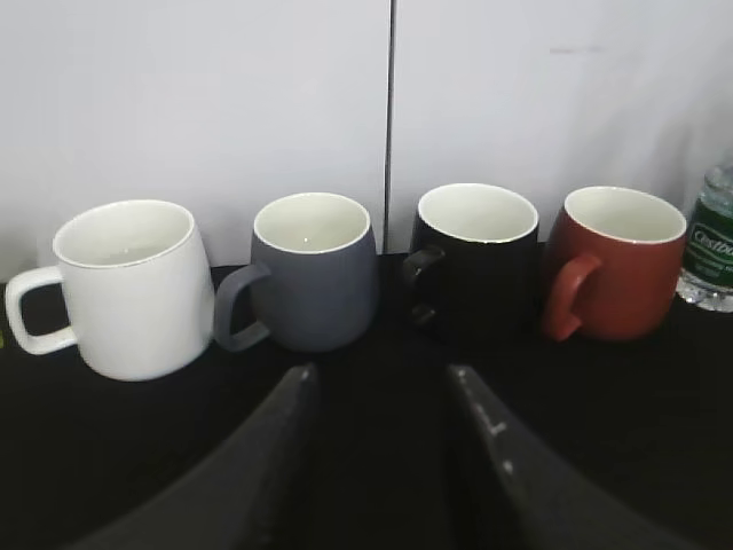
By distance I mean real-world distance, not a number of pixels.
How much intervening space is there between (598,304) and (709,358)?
0.251 ft

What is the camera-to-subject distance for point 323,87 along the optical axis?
1.263 feet

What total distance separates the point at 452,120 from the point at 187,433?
273 mm

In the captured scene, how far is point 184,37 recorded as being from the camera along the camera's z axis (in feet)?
1.165

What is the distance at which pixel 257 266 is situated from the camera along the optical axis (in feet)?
1.055

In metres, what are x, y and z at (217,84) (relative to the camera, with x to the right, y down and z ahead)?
(-0.099, -0.114, 0.374)

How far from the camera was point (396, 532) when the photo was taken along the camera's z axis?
0.253 m

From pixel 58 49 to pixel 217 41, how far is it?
95 millimetres

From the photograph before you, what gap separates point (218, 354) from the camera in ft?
1.135

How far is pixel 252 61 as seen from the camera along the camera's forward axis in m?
0.369

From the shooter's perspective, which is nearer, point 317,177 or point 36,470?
point 36,470

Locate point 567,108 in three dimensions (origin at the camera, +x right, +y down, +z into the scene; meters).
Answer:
(0.148, -0.109, 0.418)

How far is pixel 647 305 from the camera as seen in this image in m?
0.345

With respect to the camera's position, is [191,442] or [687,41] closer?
[191,442]

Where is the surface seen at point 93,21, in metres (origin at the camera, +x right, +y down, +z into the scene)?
(-0.165, -0.142, 0.343)

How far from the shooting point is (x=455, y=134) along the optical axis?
1.370 ft

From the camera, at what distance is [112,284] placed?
0.971 feet

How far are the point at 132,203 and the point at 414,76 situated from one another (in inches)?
8.02

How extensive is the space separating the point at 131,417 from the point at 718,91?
0.461m

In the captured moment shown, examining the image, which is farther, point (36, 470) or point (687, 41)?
point (687, 41)

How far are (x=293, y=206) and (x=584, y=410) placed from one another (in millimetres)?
209
